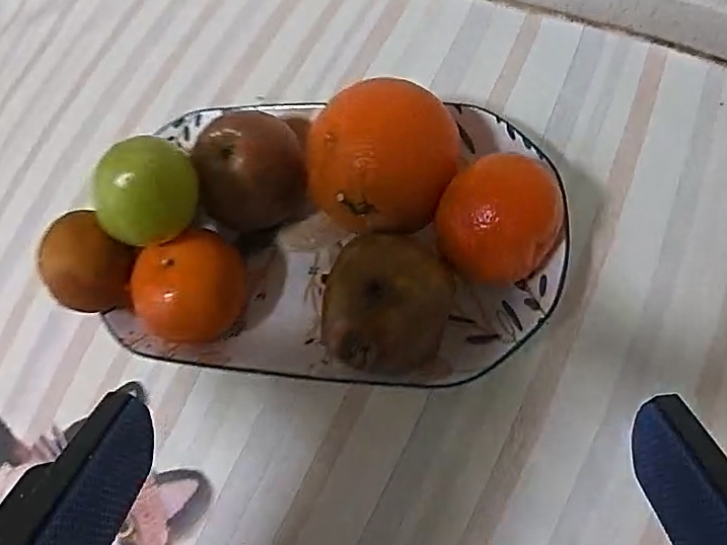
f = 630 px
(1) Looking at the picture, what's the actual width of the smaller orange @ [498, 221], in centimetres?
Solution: ~6.2 centimetres
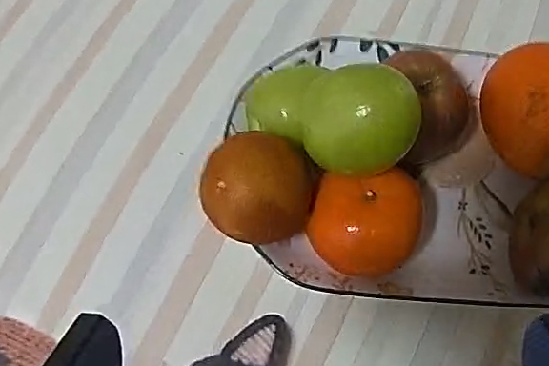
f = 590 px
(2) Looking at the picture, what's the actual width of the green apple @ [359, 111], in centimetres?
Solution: ~5.5 centimetres
